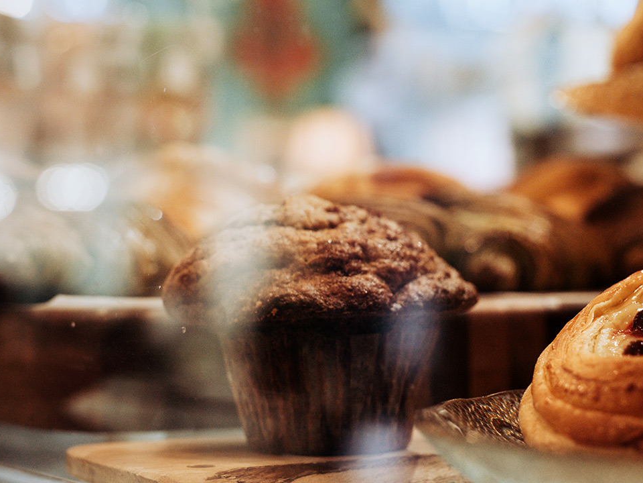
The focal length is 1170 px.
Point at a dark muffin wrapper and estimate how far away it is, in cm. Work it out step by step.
Location: (331, 381)
Edge pixels: (234, 394), (427, 368)
Apparent size = √((427 - 234)² + (394 - 368)²) = 195 px
Physical size ≈ 5.4 cm
Distance = focal length × physical size / apparent size = 1170 × 5.4 / 195 = 32.4 cm
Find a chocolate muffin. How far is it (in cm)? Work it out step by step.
Location: (321, 323)
Edge pixels: (203, 241), (422, 402)
Apparent size = √((422 - 203)² + (402 - 241)²) = 272 px
Physical size ≈ 7.4 cm
Distance = focal length × physical size / apparent size = 1170 × 7.4 / 272 = 31.8 cm
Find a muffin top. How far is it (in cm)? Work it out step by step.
Location: (310, 269)
Edge pixels: (168, 277), (471, 284)
Apparent size = √((471 - 168)² + (284 - 277)²) = 303 px
Physical size ≈ 8.1 cm
Distance = focal length × physical size / apparent size = 1170 × 8.1 / 303 = 31.3 cm
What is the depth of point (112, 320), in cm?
37.7
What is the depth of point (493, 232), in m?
0.457
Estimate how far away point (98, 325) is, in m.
0.383
